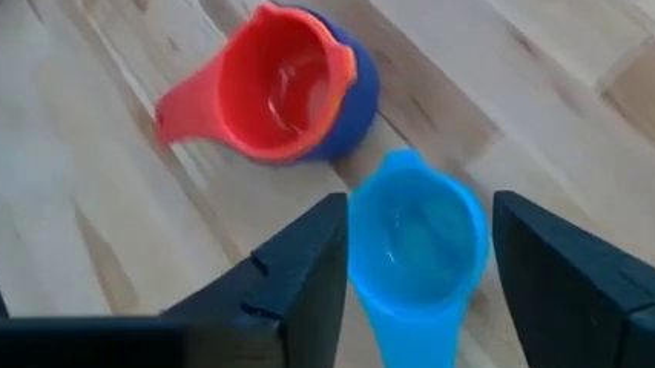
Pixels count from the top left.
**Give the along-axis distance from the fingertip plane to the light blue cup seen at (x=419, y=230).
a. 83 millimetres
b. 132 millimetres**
b. 132 millimetres

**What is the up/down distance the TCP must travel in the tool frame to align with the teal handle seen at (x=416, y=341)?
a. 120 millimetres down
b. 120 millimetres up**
a. 120 millimetres down

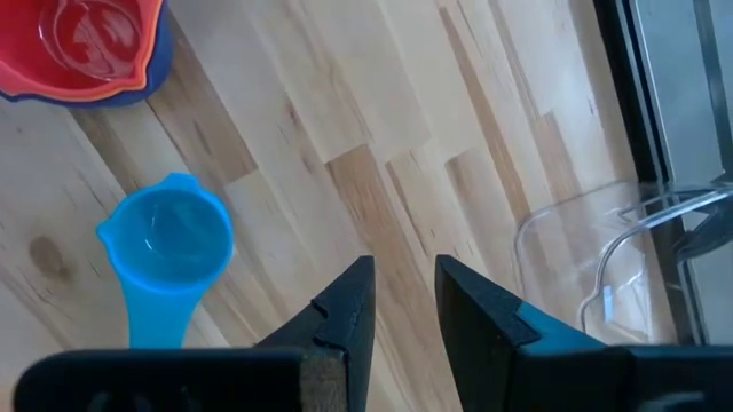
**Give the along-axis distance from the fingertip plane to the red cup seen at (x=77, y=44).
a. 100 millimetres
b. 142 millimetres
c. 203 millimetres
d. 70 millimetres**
b. 142 millimetres

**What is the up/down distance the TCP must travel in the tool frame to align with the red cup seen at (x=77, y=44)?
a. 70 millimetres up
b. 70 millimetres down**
a. 70 millimetres up

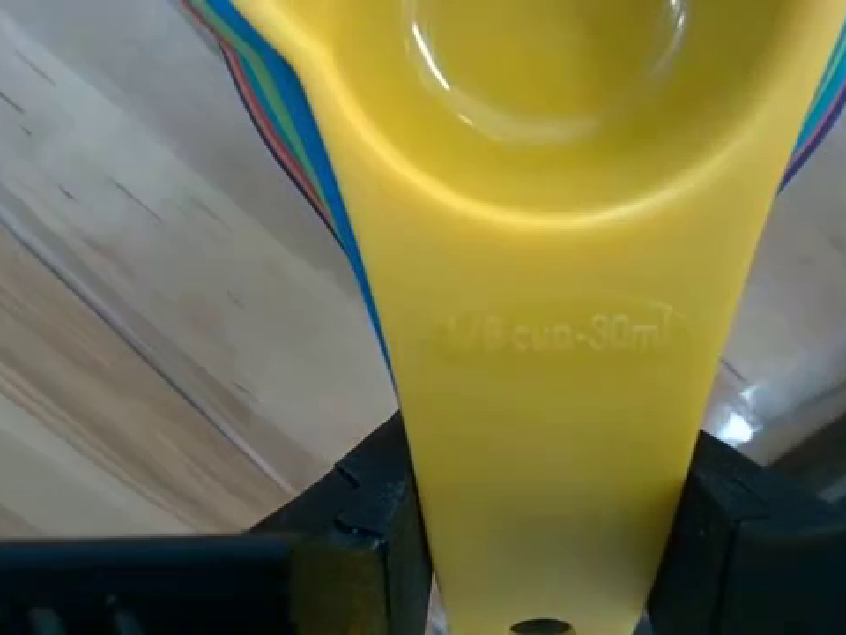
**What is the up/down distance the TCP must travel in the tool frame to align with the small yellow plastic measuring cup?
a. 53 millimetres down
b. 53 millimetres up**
b. 53 millimetres up

